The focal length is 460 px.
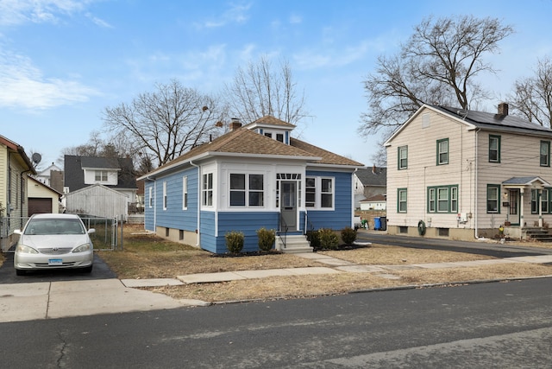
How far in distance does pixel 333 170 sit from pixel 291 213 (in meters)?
3.30

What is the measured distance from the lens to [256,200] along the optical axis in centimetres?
1712

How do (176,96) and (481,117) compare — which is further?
(176,96)

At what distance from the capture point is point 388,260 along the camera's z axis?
49.5 ft

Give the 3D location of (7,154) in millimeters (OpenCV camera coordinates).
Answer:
(-9740, -1094, 16766)

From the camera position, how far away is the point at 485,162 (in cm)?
2484

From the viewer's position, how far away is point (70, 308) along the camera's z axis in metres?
8.01

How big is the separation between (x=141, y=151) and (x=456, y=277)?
39.6m

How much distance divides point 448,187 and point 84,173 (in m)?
43.9

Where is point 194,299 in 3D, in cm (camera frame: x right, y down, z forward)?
(-156, 220, 888)

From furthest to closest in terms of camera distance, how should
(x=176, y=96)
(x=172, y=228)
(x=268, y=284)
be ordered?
(x=176, y=96), (x=172, y=228), (x=268, y=284)

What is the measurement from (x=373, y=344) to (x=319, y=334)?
0.82 m

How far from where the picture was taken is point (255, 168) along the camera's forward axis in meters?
16.9

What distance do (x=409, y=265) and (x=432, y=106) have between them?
631 inches

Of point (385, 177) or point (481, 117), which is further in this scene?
point (385, 177)

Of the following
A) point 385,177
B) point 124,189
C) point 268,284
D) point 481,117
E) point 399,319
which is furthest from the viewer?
point 385,177

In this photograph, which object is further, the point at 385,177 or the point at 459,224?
the point at 385,177

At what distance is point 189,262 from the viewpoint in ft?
46.4

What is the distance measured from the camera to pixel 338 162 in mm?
20375

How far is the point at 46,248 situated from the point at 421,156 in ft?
74.5

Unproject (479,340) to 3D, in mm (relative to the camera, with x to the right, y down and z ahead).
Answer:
(2651, 2037, 6035)

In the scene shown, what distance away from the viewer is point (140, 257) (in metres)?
15.6

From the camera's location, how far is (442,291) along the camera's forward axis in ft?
32.7
